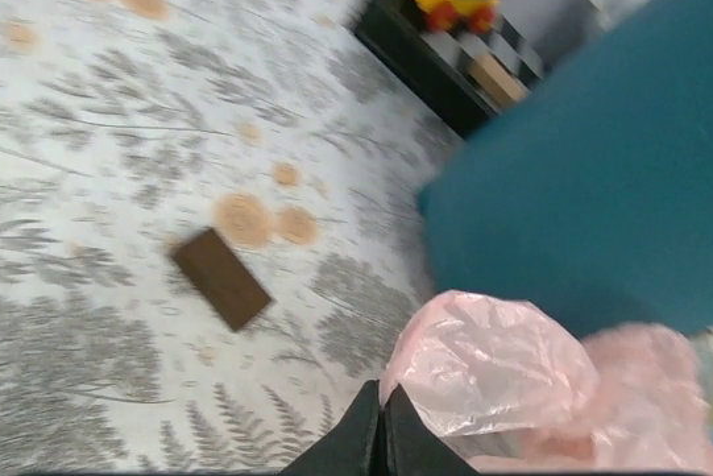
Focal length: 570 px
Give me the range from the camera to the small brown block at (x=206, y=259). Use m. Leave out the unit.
0.331

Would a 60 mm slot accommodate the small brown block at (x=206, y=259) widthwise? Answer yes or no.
Yes

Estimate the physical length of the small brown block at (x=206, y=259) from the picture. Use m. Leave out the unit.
0.057

